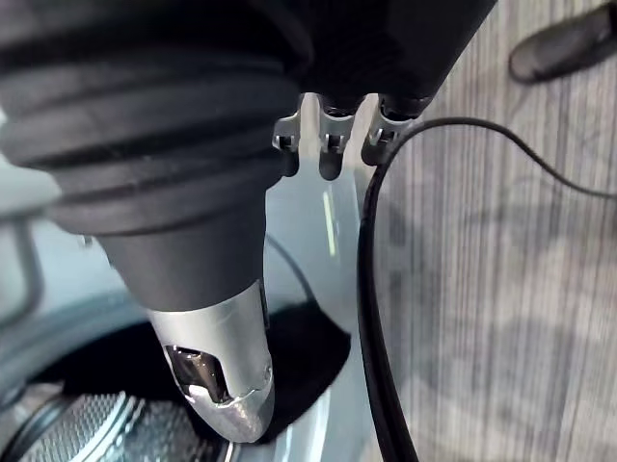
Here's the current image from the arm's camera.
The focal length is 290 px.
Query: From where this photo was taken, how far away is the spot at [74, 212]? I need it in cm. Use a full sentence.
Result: The range from the camera to the spot at [74, 212] is 5.8 cm.
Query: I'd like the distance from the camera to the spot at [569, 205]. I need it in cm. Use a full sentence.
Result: From where the picture was taken, the spot at [569, 205] is about 37.9 cm away.
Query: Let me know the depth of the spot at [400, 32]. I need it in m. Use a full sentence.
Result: The estimated depth of the spot at [400, 32] from the camera is 0.068 m.
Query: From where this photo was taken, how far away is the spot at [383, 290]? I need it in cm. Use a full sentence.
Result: The distance from the camera to the spot at [383, 290] is 53.2 cm.
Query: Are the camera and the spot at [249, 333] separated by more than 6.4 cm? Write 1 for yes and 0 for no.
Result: 1
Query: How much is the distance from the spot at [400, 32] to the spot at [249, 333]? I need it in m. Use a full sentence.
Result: The spot at [249, 333] lies at a distance from the spot at [400, 32] of about 0.087 m.
